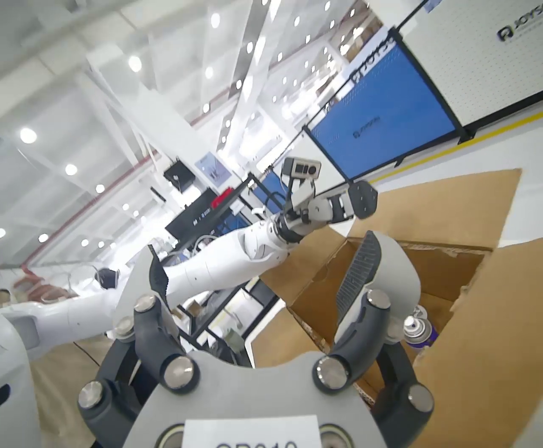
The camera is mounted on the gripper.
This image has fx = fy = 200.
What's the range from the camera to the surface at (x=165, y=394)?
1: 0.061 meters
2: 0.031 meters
1
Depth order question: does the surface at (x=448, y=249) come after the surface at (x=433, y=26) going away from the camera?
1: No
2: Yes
1
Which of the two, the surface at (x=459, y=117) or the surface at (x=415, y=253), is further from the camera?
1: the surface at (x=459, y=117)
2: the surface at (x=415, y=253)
1
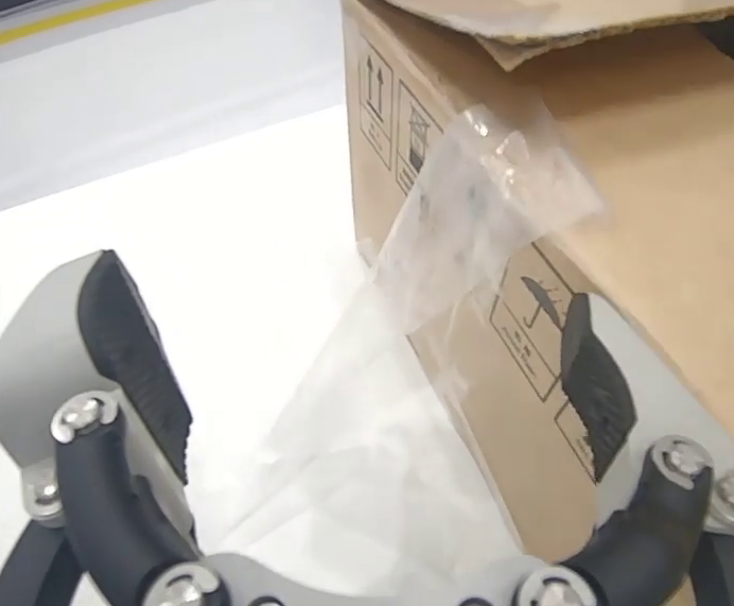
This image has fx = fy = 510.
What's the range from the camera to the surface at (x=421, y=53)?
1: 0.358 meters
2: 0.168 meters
2
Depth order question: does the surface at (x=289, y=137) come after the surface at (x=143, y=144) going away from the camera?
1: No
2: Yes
1
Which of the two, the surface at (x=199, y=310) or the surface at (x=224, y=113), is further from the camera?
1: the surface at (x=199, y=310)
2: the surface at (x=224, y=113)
2
